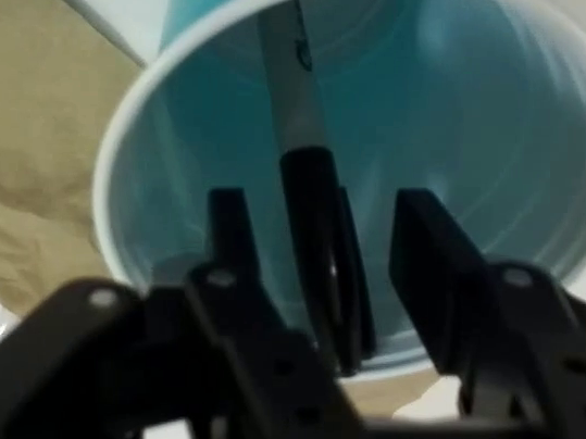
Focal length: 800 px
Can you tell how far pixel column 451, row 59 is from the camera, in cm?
I'd estimate 20.4 cm.

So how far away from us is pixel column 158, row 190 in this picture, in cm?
17.0 cm.

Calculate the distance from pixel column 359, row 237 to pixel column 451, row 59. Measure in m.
Just about 0.050 m.

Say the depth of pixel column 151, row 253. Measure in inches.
Its depth is about 6.4 in.

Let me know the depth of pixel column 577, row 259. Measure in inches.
About 6.5 in.

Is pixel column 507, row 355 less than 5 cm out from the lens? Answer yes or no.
No.

